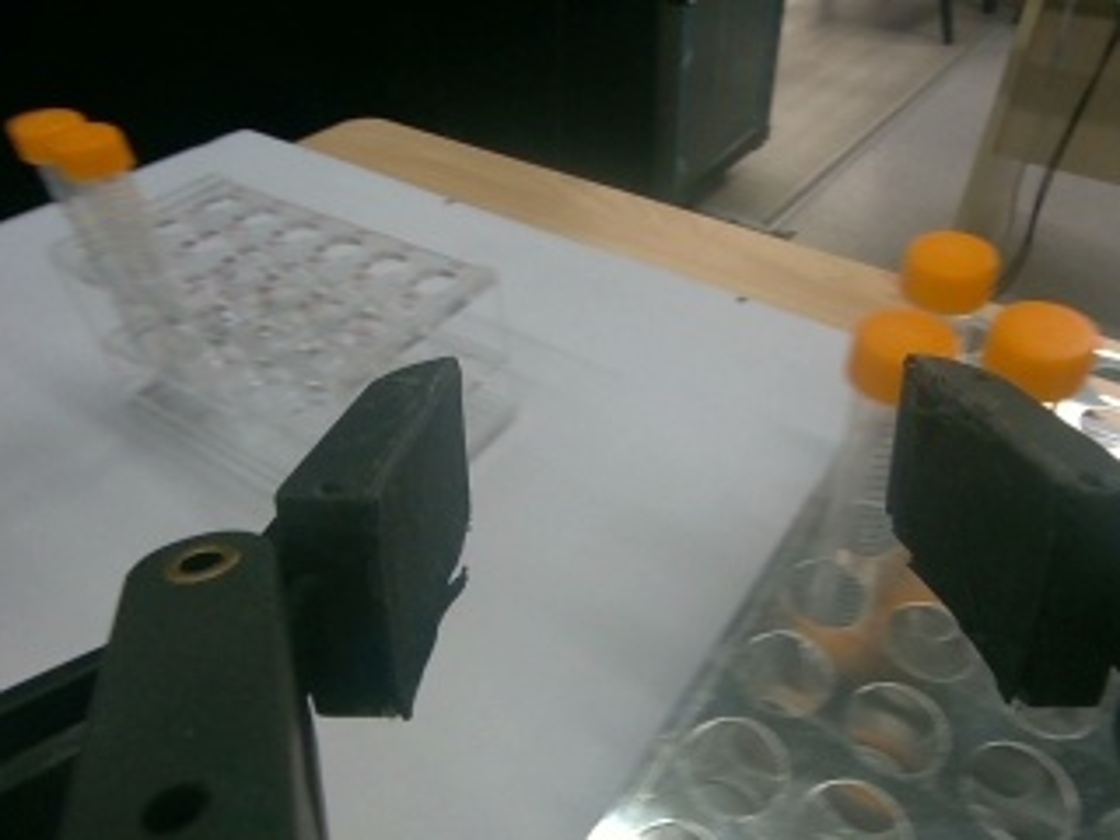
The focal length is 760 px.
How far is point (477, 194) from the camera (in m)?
0.521
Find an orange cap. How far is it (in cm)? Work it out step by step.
Position in the image: (950, 271)
Edge pixels: (901, 273), (995, 273)
Apparent size = 995 - 901 = 94 px
Actual size ≈ 2.1 cm
Distance from the camera = focal length × actual size / apparent size = 760 × 2.1 / 94 = 17.0 cm
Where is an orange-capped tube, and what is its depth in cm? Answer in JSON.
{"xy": [1041, 337], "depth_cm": 15.3}
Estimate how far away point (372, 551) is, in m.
0.070
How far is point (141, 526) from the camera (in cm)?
28.0
